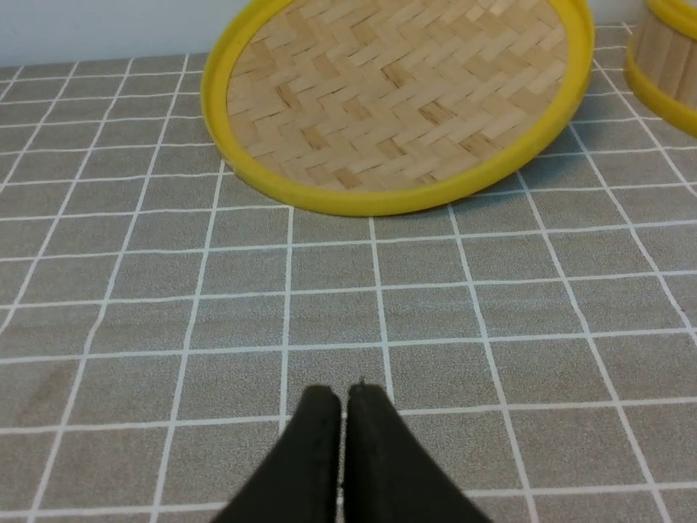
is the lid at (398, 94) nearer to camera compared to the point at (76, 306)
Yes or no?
no
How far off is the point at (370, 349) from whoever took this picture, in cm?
About 31 centimetres from the camera.
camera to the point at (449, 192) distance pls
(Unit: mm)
Its depth is about 375 millimetres.
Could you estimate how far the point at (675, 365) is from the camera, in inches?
12 inches or so.
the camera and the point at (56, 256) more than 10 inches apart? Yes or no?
yes
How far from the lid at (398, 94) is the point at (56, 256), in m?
Around 0.25 metres, point to point.
